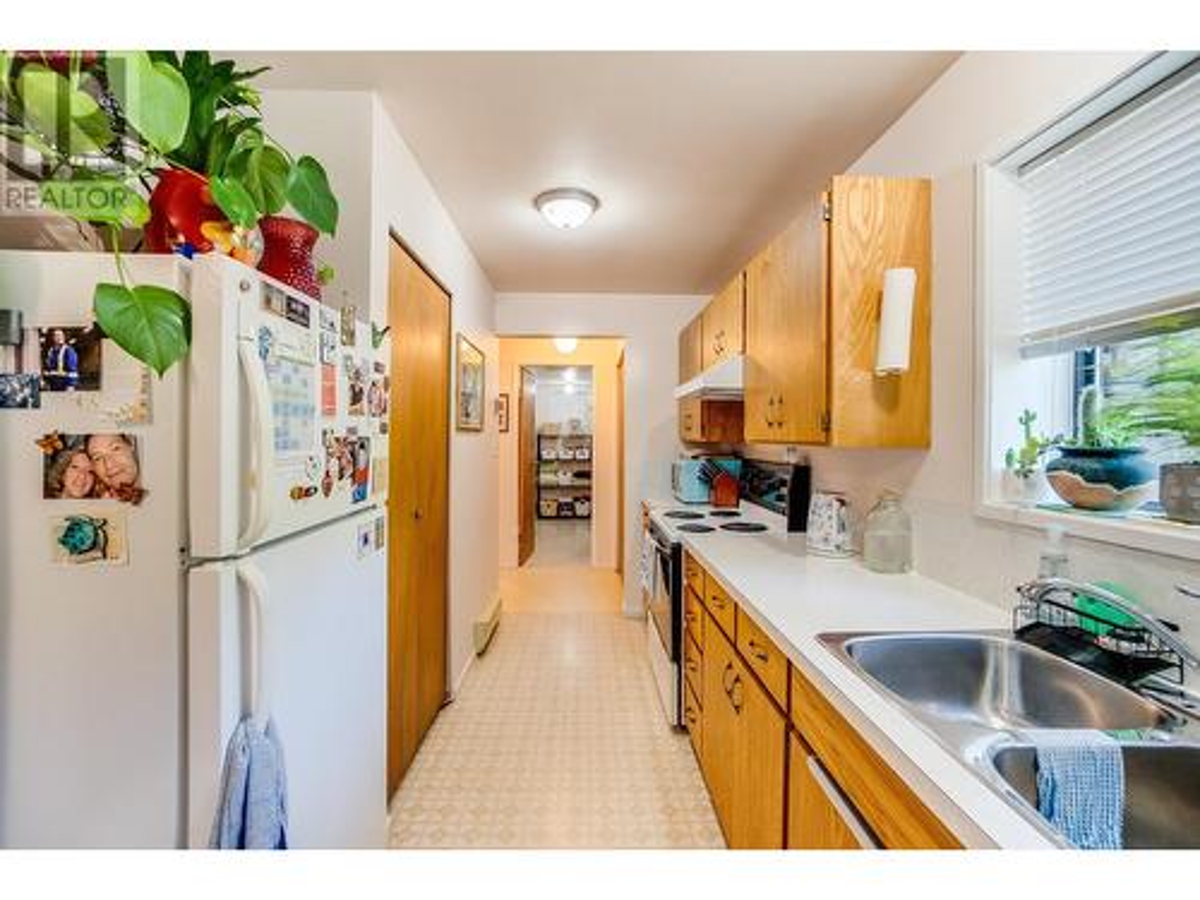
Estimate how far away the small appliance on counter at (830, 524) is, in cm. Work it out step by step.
Opposite edges: (829, 490), (829, 557)
Physical span ≈ 24.4 cm
Span in the image = 557 - 490 = 67 px
Focal length ≈ 530 px
Distance from the camera = focal length · physical span / span in the image = 530 · 24.4 / 67 = 193.0 cm
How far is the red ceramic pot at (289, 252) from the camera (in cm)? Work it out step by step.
Opposite edges: (264, 219), (318, 298)
Physical span ≈ 22.0 cm
Span in the image = √((318 - 264)² + (298 - 219)²) = 96 px
Distance from the camera = focal length · physical span / span in the image = 530 · 22.0 / 96 = 121.5 cm
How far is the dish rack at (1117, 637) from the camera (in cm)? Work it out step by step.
Opposite edges: (1017, 588), (1193, 661)
Physical span ≈ 37.5 cm
Span in the image = √((1193 - 1017)² + (661 - 588)²) = 191 px
Distance from the camera = focal length · physical span / span in the image = 530 · 37.5 / 191 = 104.1 cm
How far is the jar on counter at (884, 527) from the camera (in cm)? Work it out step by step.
Opposite edges: (888, 491), (888, 574)
Physical span ≈ 26.6 cm
Span in the image = 574 - 491 = 83 px
Distance from the camera = focal length · physical span / span in the image = 530 · 26.6 / 83 = 169.9 cm
